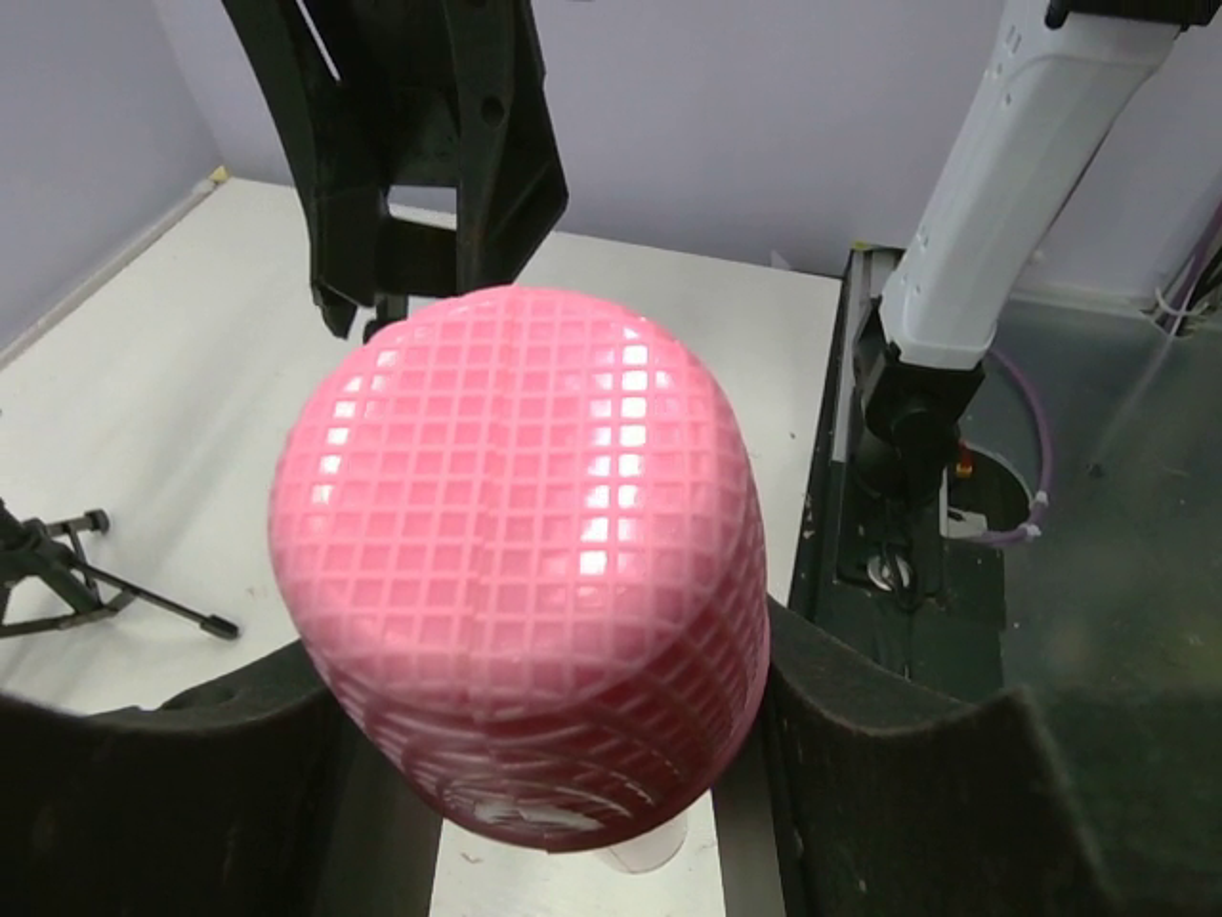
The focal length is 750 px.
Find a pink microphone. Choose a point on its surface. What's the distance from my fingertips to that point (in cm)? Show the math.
Where the fingertips would meet: at (583, 562), depth ≈ 14.9 cm
Pink microphone: at (520, 530), depth ≈ 6.3 cm
Forward = object depth − fingertip depth = 6.3 − 14.9 = -8.6 cm
Right of the fingertips ≈ -0.2 cm
Down from the fingertips ≈ -1.4 cm
Distance = √(forward² + right² + down²) = √((-8.6)² + (-0.2)² + (-1.4)²) = 8.7 cm
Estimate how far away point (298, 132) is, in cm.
25.9
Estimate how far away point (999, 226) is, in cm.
37.8
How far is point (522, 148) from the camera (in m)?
0.272
